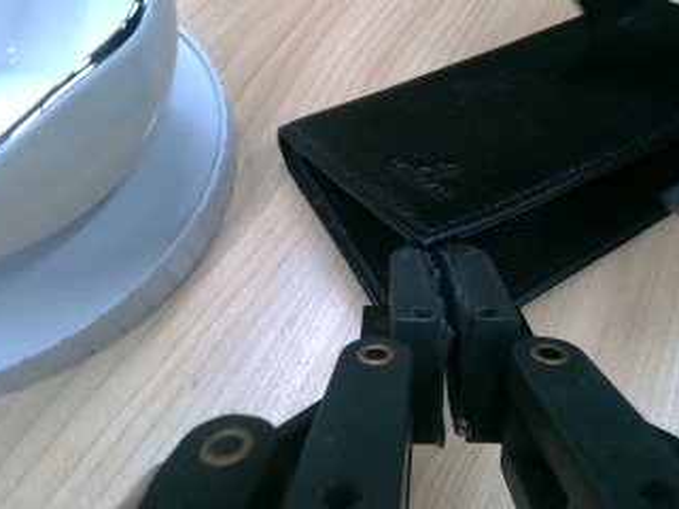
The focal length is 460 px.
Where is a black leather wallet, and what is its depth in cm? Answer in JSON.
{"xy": [518, 153], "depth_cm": 12.2}
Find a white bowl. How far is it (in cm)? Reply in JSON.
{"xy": [92, 66], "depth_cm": 9.5}
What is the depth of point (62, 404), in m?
0.132
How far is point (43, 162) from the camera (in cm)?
9.5
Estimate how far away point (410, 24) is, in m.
0.220
